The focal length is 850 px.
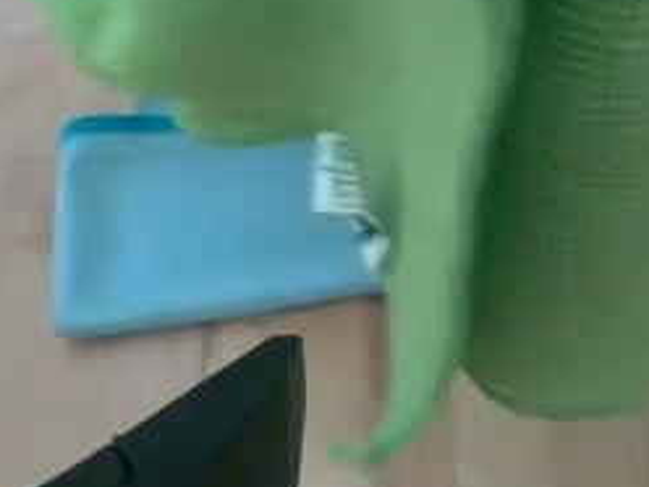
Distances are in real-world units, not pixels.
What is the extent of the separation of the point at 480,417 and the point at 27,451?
126 mm

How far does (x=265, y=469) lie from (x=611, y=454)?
14.8 centimetres

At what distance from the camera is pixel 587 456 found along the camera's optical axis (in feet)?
0.689

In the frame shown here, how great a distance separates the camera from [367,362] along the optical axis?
23.9 cm

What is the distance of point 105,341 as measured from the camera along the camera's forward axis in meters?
0.262

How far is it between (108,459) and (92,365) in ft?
0.627

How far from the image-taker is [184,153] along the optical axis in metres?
0.288

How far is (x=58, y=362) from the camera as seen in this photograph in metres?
0.261

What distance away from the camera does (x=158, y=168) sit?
11.23 inches

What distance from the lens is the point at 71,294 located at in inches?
10.39

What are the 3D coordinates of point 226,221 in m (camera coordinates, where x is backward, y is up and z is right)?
(-0.269, 0.007, -0.030)

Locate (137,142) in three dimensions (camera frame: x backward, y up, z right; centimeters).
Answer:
(-29.2, 3.4, -6.2)

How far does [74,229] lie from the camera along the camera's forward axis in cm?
27.5

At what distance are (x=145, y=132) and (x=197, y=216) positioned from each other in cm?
4.1

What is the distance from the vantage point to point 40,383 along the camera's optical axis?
25.8 cm

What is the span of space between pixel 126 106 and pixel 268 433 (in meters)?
0.253

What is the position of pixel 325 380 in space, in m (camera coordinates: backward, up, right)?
(-0.238, -0.038, 0.001)
